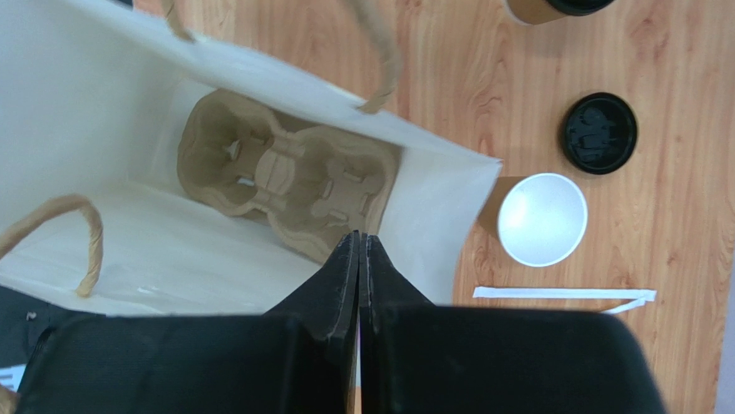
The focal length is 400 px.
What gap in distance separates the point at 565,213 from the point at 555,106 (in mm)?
146

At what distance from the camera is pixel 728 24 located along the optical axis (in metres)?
0.474

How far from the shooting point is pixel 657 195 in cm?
49.6

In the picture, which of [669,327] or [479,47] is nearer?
[479,47]

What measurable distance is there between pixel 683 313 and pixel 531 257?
1.017 feet

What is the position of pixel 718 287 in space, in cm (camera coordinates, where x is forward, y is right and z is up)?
(53.1, 45.5, -10.4)

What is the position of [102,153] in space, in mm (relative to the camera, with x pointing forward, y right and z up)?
(327, -220, 45)

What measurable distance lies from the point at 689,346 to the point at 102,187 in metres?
0.709

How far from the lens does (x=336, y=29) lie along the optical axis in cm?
40.7

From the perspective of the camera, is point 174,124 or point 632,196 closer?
point 174,124

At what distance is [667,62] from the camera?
0.470 m

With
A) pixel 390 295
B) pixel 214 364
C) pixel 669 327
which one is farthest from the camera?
pixel 669 327

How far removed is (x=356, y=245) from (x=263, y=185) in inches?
9.31

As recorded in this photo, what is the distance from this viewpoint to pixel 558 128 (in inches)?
18.21

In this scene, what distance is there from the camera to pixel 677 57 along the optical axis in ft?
1.545

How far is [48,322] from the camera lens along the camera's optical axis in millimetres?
400

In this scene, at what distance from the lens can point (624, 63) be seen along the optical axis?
18.19 inches

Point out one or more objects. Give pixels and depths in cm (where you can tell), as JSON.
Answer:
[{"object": "bag", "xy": [76, 96]}, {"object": "cardboard cup carrier", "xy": [283, 171], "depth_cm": 34.4}]
